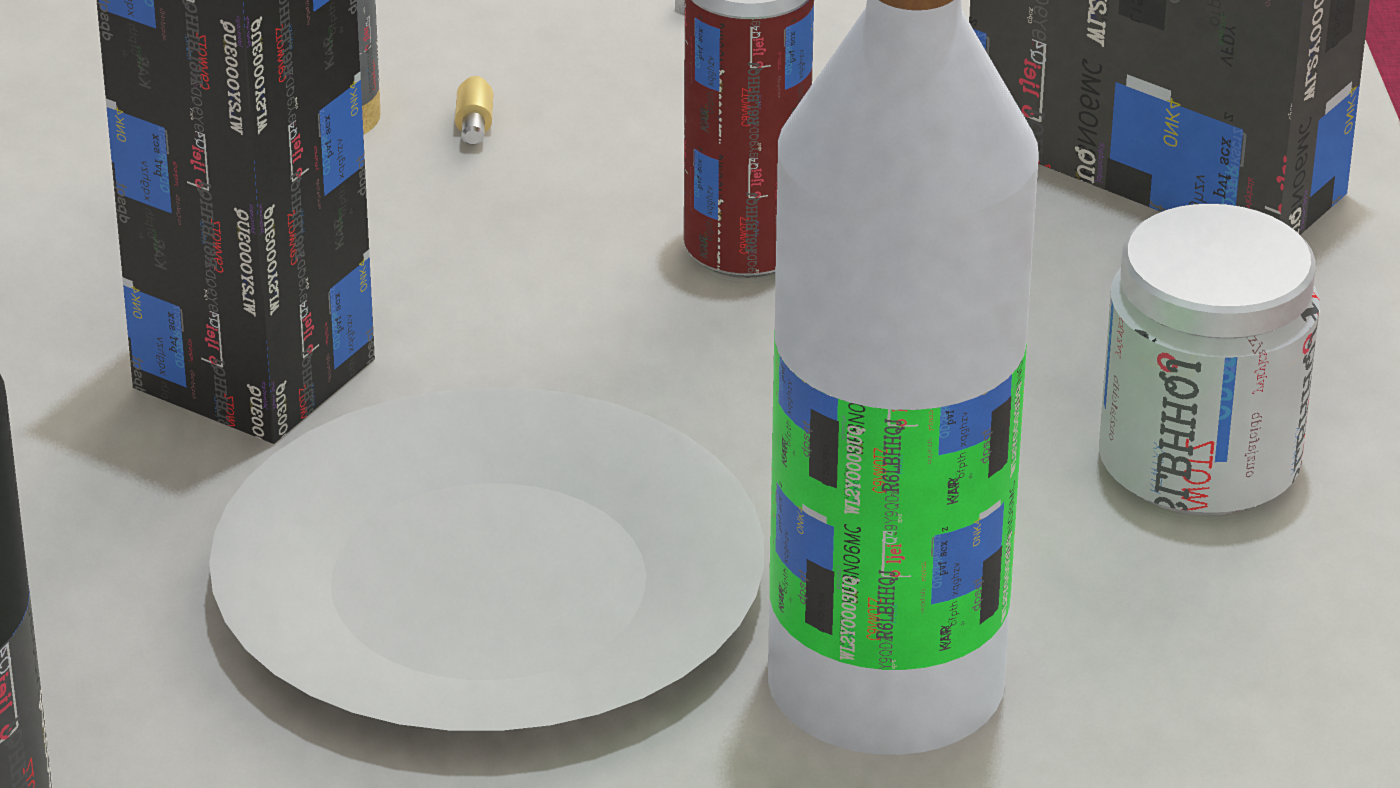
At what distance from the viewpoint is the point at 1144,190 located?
1.777 metres

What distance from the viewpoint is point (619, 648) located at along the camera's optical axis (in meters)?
1.527

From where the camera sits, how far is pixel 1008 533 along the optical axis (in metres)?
1.463

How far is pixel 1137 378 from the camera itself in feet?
5.173

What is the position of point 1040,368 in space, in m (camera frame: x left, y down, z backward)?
(-0.139, -0.010, -1.684)

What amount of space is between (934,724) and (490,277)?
34.8 cm

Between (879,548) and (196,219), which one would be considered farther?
(196,219)

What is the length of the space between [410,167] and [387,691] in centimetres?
37.0

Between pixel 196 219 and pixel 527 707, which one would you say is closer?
pixel 527 707

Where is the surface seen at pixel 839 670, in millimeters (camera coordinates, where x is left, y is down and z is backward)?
(-50, 99, -1472)

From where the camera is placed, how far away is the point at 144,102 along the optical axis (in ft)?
5.172

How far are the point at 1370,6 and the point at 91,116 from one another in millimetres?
1583

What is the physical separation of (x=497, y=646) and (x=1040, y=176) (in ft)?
1.306

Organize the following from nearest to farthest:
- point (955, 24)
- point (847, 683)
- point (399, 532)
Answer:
point (955, 24)
point (847, 683)
point (399, 532)

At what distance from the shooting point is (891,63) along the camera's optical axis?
4.419 feet

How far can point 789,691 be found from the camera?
4.913 feet

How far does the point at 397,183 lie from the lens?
70.62 inches
